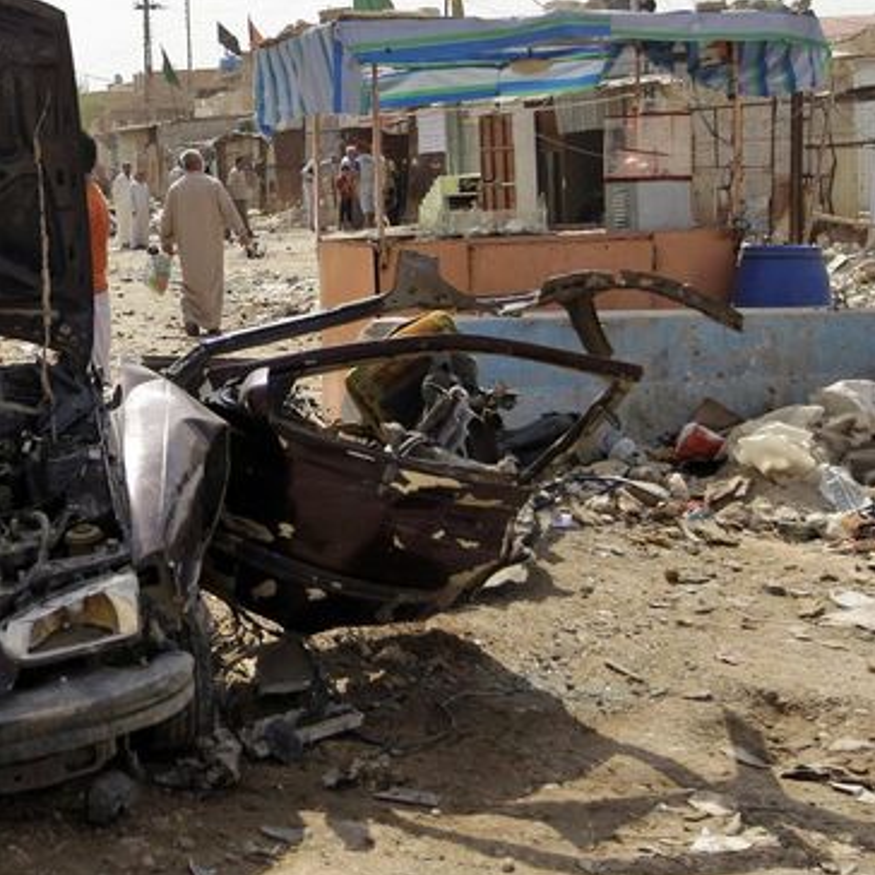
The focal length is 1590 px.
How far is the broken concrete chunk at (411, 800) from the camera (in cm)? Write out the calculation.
Opposite edges: (372, 792), (442, 805)
Physical size ≈ 20.1 cm
Size in the image = √((442 - 372)² + (805 - 792)²) = 71 px
Depth = focal length · physical size / size in the image = 1590 · 20.1 / 71 = 450.1 cm
